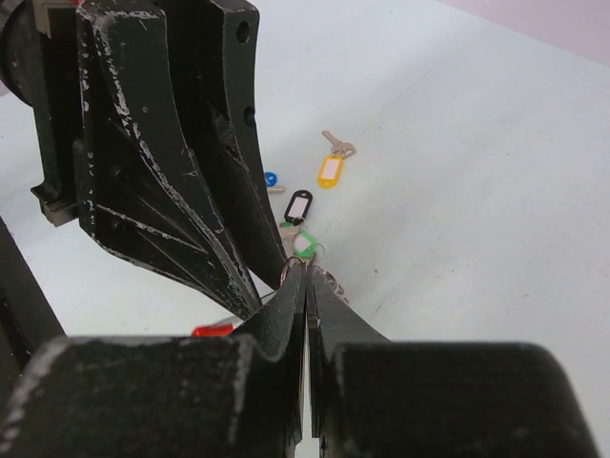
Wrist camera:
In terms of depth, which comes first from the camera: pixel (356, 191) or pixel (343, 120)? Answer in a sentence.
In the depth comparison of pixel (356, 191) and pixel (343, 120), the closer one is pixel (356, 191).
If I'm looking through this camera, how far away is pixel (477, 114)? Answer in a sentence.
In camera coordinates, pixel (477, 114) has a depth of 18.0 in.
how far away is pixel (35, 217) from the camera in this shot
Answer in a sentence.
Looking through the camera, pixel (35, 217) is about 16.3 in away.
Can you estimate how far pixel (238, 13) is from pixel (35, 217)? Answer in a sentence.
The straight-line distance between pixel (35, 217) and pixel (238, 13) is 15.8 in.
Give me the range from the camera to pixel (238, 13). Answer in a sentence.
From the viewpoint of this photo, pixel (238, 13) is 5.4 in away.
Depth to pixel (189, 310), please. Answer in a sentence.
Along the camera's viewing axis, pixel (189, 310) is 13.5 in out.
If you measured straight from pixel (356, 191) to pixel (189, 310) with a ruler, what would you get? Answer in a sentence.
The distance from pixel (356, 191) to pixel (189, 310) is 8.2 in.
